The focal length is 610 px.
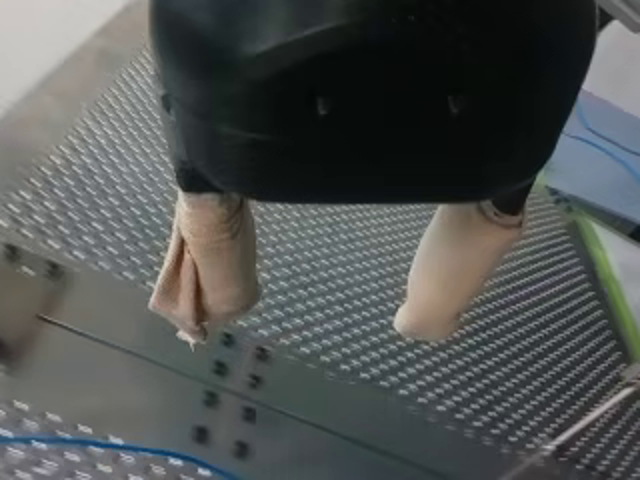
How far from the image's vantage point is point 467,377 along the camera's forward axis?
599mm

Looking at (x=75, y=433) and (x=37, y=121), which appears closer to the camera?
(x=75, y=433)

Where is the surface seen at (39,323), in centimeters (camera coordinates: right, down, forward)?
(-19.0, 5.6, 40.6)

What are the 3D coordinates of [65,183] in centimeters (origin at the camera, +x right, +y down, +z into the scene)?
(-21.9, -4.9, 52.0)

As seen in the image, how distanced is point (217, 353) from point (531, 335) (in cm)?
41.6

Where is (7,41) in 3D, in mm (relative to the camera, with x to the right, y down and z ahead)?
(-345, -219, 671)

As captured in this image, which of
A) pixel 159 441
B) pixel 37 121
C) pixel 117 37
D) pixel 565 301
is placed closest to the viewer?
pixel 159 441

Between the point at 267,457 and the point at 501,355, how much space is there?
334 millimetres

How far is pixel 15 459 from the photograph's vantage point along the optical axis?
335mm

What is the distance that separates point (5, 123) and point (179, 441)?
0.335 metres

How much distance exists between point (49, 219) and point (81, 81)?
230 millimetres

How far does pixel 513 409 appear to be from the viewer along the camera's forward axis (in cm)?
59.7

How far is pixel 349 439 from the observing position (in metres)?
0.465

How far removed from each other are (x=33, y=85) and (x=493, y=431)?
553 millimetres

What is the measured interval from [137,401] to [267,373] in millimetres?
109

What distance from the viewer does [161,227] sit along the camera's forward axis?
538mm

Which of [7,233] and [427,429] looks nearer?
[7,233]

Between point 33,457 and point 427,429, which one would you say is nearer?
point 33,457

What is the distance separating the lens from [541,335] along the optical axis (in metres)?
0.730

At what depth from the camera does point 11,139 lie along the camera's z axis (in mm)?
527

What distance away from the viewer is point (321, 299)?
22.62 inches

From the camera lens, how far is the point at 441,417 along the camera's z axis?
0.537m

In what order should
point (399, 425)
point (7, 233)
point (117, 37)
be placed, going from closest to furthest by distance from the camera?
point (7, 233) → point (399, 425) → point (117, 37)
